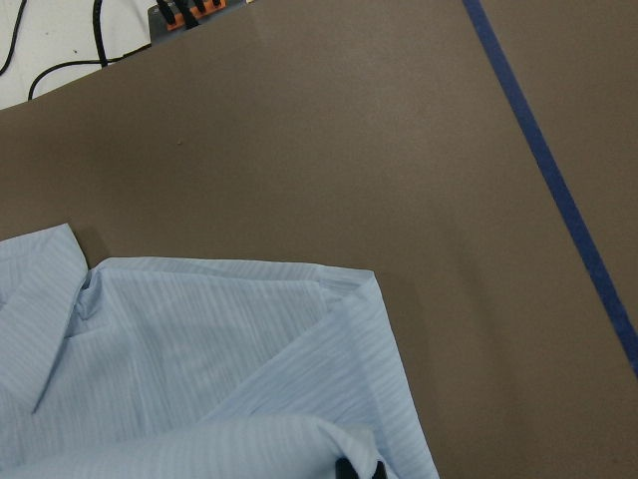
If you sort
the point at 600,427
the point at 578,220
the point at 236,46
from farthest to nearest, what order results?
the point at 236,46 > the point at 578,220 > the point at 600,427

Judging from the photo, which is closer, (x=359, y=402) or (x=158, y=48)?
(x=359, y=402)

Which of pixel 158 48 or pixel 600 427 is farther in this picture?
pixel 158 48

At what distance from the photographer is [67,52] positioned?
458 mm

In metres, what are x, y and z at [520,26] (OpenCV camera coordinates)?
(0.129, -0.136, 0.297)

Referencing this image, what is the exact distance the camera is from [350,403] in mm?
268

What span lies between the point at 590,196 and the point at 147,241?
0.280m

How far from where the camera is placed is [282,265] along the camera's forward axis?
29.2 cm

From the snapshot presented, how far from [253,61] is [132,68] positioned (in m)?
0.090

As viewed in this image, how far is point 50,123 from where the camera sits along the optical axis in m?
0.334

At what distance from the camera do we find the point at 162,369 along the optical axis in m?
0.291

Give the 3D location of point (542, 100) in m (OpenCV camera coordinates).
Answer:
(0.138, -0.086, 0.286)

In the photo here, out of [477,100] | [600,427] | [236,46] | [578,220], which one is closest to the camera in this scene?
[600,427]

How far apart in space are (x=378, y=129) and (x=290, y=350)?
0.151m

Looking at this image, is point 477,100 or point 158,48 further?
point 158,48

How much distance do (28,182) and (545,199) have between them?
348 millimetres

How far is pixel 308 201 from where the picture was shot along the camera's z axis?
0.298 m

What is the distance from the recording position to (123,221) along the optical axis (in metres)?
0.313

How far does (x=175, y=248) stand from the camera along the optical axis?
30.5cm

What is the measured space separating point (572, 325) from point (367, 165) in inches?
6.01

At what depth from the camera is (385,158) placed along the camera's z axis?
11.63 inches

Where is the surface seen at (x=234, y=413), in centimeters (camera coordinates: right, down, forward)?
(-5.2, 10.6, 28.0)

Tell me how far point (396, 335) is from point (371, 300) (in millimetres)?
27
